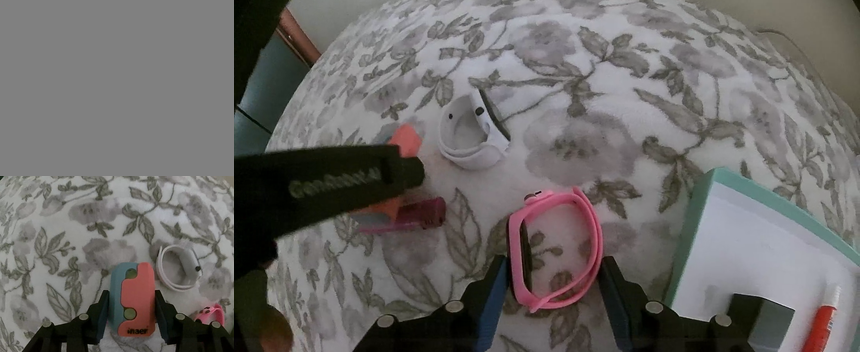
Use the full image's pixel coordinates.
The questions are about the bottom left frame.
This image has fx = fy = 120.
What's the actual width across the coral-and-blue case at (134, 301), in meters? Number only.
0.040
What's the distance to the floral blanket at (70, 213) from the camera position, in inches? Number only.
6.4
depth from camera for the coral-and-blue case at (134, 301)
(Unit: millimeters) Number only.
101
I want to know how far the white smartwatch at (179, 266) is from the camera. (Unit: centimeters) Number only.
15.1
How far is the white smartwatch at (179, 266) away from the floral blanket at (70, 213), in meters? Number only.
0.173
